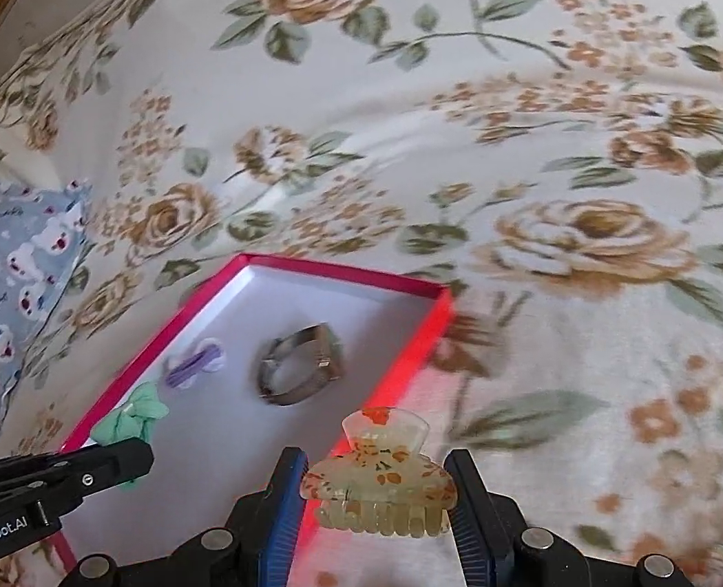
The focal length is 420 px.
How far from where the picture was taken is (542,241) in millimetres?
284

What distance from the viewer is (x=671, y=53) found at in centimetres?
33.0

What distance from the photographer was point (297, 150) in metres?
0.52

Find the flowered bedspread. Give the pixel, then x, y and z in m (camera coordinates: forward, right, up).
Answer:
[571, 153], at (0.359, 0.199, 0.141)

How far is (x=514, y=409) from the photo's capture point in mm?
203

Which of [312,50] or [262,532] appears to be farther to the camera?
[312,50]

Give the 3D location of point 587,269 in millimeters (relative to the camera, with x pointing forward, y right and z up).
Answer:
(249, 147, 19)

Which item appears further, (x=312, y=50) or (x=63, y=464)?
(x=312, y=50)

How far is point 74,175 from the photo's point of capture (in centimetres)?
66.2

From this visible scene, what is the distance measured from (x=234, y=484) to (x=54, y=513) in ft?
0.41

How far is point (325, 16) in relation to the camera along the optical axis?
0.44 meters

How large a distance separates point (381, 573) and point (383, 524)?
0.09 meters

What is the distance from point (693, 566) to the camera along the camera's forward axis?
10.4 cm

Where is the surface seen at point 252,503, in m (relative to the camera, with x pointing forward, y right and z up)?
(0.089, -0.026, -0.049)

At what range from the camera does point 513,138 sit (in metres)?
0.41

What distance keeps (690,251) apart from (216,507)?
348 millimetres

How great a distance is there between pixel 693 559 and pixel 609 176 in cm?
30.8

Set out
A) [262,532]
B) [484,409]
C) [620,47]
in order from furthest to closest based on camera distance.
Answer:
[620,47] > [484,409] > [262,532]
